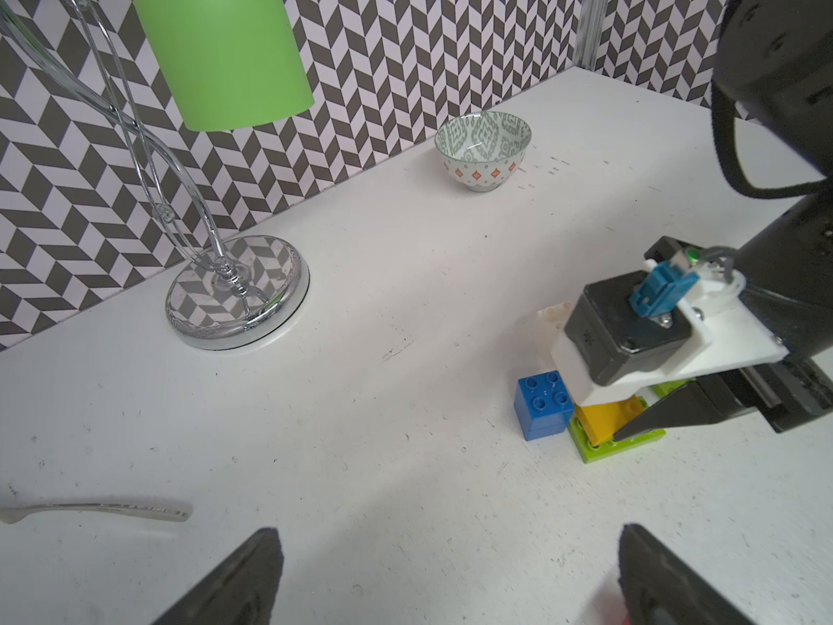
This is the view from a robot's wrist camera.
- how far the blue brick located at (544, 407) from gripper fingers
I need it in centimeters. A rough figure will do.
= 17
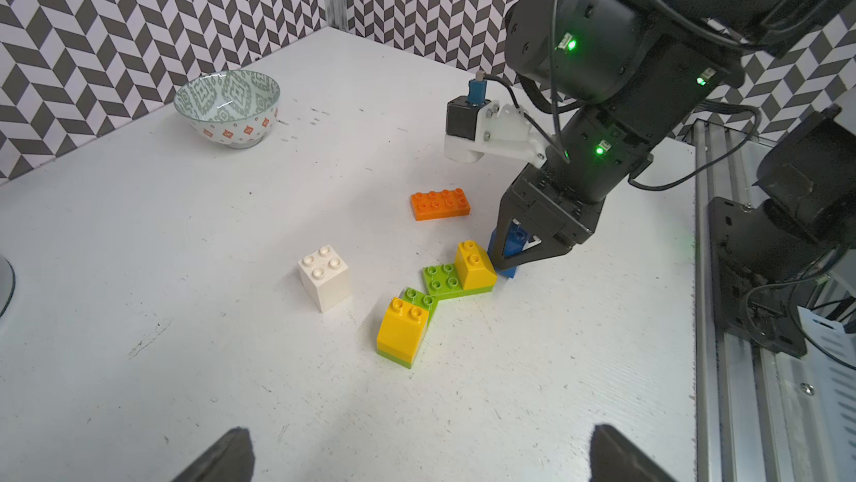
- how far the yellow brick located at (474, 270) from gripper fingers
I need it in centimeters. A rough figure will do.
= 22
